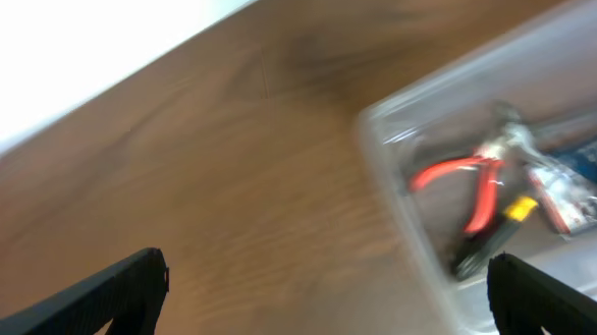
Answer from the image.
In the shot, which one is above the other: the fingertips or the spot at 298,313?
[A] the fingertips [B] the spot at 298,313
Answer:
[A]
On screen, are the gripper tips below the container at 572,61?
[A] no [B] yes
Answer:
[B]
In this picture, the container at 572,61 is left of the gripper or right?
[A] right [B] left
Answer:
[A]
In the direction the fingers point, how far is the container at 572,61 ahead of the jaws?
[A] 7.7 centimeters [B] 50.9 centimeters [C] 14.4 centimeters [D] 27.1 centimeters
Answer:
[D]
